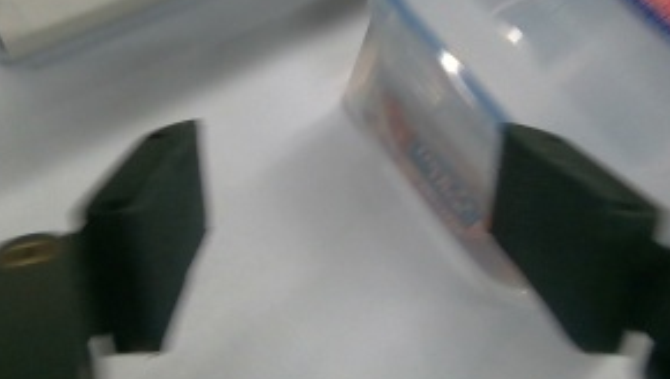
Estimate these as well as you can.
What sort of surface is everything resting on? A plain, whitish surface
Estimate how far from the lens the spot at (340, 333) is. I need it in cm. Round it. I'd estimate 17 centimeters.
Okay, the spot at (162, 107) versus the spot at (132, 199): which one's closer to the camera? The spot at (132, 199) is the nearer one.
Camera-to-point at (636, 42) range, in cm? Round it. About 16 centimeters from the camera.
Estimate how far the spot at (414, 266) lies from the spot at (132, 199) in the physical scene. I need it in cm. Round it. Estimated: 13 centimeters.
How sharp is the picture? Rather blurry and low in detail
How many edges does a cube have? A cube has twelve edges.
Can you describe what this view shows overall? Two dark gripper fingers reach in from the left and right over a pale surface. A clear plastic container with a blue-tinted edge and some blurry printing on its side sits at the upper right, close to the right finger. Part of a light-coloured object shows in the top left corner.
